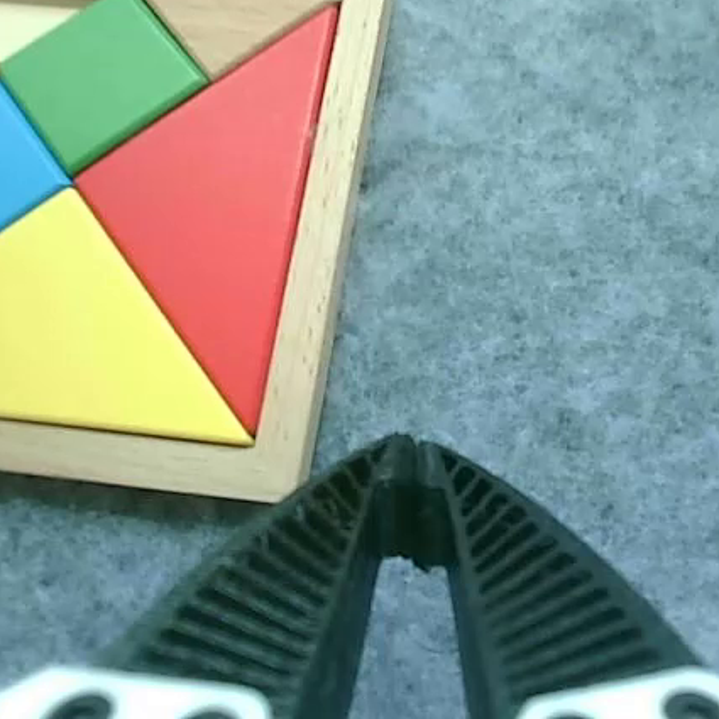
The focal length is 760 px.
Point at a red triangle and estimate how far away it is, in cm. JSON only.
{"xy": [198, 195], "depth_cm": 15.6}
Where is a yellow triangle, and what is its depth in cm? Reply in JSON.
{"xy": [41, 329], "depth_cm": 14.9}
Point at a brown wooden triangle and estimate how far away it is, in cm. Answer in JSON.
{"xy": [220, 26], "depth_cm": 16.8}
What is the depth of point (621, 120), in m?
0.168
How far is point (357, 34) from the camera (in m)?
0.167
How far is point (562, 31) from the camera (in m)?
0.176
